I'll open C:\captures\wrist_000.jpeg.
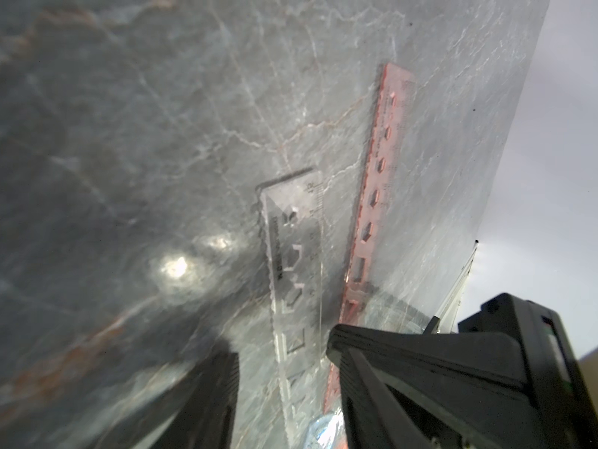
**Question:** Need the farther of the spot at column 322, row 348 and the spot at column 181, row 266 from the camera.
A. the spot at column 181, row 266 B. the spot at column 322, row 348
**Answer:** B

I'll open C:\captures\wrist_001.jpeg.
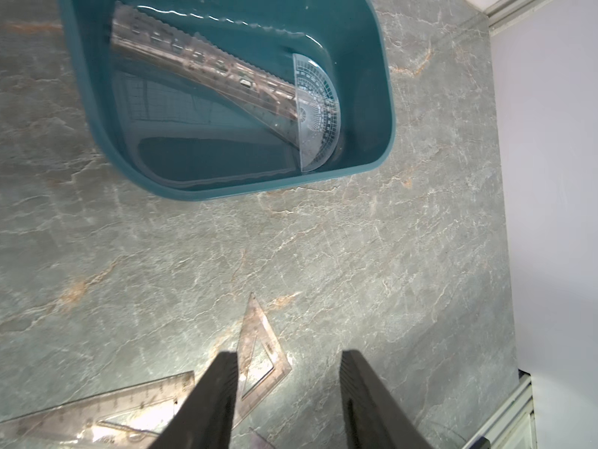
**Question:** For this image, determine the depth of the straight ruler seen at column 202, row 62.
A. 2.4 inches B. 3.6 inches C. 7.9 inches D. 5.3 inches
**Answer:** C

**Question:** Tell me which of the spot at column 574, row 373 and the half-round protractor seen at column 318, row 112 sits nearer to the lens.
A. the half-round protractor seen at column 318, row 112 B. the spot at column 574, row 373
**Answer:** A

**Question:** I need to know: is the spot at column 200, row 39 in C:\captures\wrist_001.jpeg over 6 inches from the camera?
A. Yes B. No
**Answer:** A

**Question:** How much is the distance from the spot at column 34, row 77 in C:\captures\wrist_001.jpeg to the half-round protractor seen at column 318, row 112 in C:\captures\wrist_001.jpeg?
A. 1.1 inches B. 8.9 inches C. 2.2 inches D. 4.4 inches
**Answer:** B

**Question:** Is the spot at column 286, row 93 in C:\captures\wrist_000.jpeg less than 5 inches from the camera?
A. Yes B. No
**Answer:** A

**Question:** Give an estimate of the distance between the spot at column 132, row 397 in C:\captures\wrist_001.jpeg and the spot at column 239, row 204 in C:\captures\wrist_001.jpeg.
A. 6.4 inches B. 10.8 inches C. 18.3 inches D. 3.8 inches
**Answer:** A

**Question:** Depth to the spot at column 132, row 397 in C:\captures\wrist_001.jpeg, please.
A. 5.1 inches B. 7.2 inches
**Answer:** B

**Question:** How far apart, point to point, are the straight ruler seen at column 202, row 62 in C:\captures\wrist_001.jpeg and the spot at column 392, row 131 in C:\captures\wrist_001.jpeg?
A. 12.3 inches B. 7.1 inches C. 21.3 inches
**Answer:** B

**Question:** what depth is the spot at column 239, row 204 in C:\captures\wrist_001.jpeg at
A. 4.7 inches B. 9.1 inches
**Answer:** B

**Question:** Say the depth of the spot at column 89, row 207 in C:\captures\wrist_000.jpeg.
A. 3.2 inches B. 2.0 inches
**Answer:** B

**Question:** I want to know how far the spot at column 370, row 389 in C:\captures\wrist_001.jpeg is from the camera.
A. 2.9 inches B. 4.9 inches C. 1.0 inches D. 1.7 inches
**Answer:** A

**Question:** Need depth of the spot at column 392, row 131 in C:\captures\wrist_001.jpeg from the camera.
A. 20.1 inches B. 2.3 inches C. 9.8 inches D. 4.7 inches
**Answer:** C

